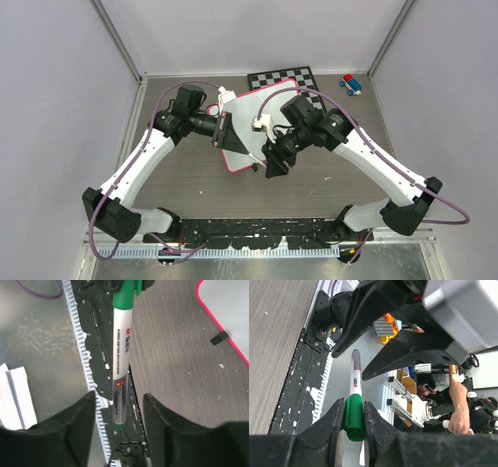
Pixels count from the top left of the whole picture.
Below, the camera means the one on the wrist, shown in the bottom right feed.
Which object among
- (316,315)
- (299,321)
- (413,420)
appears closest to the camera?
(299,321)

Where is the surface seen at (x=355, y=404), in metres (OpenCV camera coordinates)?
(-0.013, 0.023, 0.138)

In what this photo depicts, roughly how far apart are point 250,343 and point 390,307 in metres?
0.35

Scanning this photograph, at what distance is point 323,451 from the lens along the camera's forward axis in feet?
0.16

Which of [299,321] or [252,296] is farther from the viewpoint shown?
[299,321]

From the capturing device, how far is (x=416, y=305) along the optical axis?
0.15m

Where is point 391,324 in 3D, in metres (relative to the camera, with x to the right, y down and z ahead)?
(0.080, -0.228, 0.912)

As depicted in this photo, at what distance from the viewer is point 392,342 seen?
0.737 ft

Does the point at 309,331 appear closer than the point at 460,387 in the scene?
Yes

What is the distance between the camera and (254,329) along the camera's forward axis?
15.16 inches

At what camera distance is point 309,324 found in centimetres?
51.8

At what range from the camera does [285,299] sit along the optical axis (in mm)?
466

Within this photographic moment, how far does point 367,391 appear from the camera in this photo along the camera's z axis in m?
0.74

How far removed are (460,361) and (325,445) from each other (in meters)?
0.14

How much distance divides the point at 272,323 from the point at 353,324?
340mm

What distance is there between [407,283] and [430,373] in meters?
4.08

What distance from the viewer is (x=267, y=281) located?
0.43 meters

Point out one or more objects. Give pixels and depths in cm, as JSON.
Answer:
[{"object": "marker", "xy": [356, 378], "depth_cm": 17.4}]
